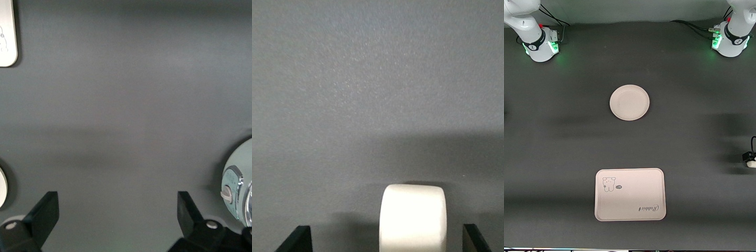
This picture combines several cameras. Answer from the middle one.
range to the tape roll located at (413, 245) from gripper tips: 3.2 centimetres
